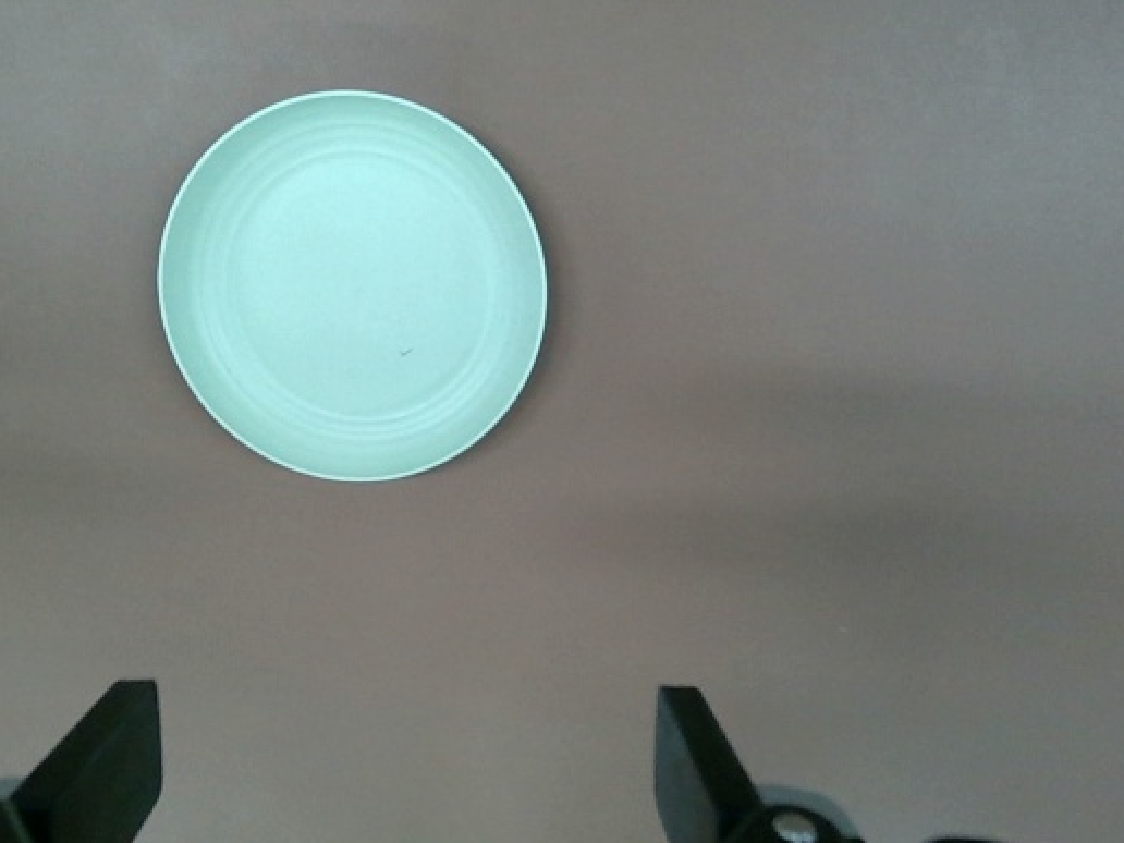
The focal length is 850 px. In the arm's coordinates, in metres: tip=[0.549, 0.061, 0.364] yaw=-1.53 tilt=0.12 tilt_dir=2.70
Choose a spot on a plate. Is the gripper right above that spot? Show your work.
Plate: at (351, 279)
Spot straight below the gripper: (480, 368)
Gap right in the image: about -0.077 m
Gap up in the image: about 0.053 m
Image right, in the arm's axes = (cos(yaw), sin(yaw)) = (cos(-1.53), sin(-1.53)) = (0.041, -0.999)
Image up, in the arm's axes = (-sin(yaw), cos(yaw)) = (0.999, 0.041)
Move = gap right * image right + gap up * image up = -0.077 * (0.041, -0.999) + 0.053 * (0.999, 0.041) = (0.050, 0.079) m
New position = tip + move = (0.549, 0.061) + (0.050, 0.079) = (0.599, 0.140) m
Length of the move = sqrt(0.050^2 + 0.079^2) = 0.093 m
Lined up (within 0.02 m)? 0.093 >= 0.02, so no
